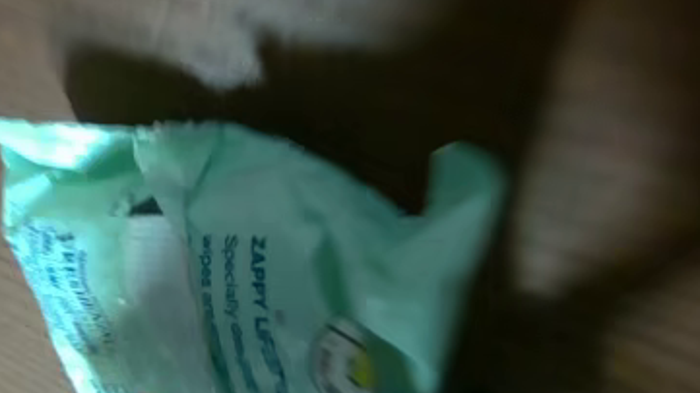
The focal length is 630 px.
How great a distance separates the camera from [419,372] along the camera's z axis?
7.9 centimetres

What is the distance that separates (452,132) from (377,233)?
1.7 centimetres

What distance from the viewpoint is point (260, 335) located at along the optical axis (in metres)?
0.08

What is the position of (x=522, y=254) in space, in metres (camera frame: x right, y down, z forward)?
(0.023, 0.008, 0.092)

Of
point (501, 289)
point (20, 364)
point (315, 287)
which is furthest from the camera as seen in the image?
point (20, 364)

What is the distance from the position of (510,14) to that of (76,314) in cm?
6.9

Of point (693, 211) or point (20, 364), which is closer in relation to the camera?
point (693, 211)

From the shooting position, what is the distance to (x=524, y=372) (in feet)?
0.33

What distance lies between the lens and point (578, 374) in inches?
3.84

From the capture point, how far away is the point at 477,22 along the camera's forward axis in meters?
0.08

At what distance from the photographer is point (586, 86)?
0.08 m

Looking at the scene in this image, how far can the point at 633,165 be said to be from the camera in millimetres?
83

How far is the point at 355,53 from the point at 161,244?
0.118 ft

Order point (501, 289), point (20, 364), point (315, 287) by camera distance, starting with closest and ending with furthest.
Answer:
point (315, 287), point (501, 289), point (20, 364)

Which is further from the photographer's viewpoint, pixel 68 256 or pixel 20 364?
pixel 20 364

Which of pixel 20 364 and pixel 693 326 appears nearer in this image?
pixel 693 326

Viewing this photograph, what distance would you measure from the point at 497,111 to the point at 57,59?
69 mm

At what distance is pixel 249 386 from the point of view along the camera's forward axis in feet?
0.25

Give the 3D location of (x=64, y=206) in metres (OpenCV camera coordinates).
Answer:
(-0.040, 0.001, 0.083)

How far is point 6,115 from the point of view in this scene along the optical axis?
0.11 meters

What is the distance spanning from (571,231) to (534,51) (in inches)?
0.96

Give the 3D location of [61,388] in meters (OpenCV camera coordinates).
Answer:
(-0.069, 0.046, 0.140)
